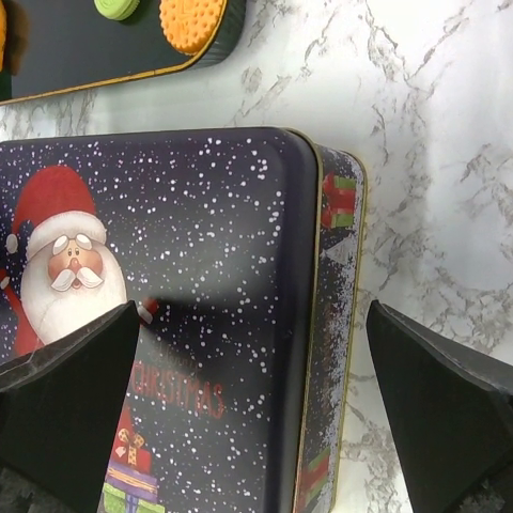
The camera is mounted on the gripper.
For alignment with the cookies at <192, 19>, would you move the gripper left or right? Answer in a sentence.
Horizontally, the cookies at <192, 19> is offset from the gripper to the left.
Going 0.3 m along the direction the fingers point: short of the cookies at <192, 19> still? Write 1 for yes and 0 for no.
0
